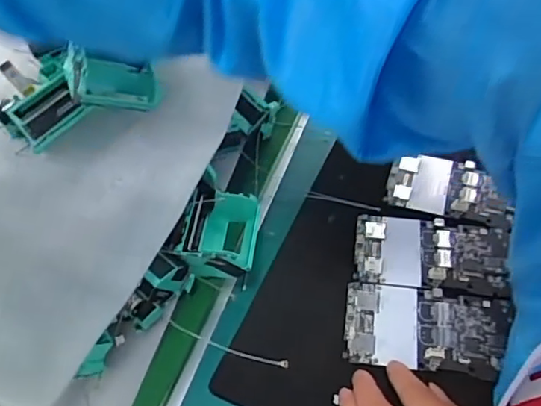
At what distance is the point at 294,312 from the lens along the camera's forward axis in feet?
1.481

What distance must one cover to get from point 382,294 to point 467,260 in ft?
0.263

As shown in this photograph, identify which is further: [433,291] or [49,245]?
[433,291]

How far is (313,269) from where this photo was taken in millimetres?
477

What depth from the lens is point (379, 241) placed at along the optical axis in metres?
0.476

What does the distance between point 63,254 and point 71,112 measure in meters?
0.129

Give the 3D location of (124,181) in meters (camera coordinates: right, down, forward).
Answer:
(-0.115, -0.017, 0.438)

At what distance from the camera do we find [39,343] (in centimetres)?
34.5

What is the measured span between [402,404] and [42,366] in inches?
9.06

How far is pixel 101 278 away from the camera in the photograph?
385mm

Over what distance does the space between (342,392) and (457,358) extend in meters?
0.090

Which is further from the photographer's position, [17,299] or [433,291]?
[433,291]

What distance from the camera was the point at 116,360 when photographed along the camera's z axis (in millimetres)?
414

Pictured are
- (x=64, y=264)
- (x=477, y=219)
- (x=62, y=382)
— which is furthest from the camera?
(x=477, y=219)

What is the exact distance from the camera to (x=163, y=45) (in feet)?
1.178

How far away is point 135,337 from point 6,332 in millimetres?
103

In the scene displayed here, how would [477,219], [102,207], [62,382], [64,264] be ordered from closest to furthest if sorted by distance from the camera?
[62,382] < [64,264] < [102,207] < [477,219]

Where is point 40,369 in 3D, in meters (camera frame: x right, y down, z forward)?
(-0.140, 0.102, 0.338)

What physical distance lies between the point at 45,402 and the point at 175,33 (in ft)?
0.790

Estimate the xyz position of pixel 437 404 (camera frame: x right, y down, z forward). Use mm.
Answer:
(105, 126, 347)

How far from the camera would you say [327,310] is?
1.476 ft

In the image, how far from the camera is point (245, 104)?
501mm

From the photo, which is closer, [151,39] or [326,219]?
[151,39]
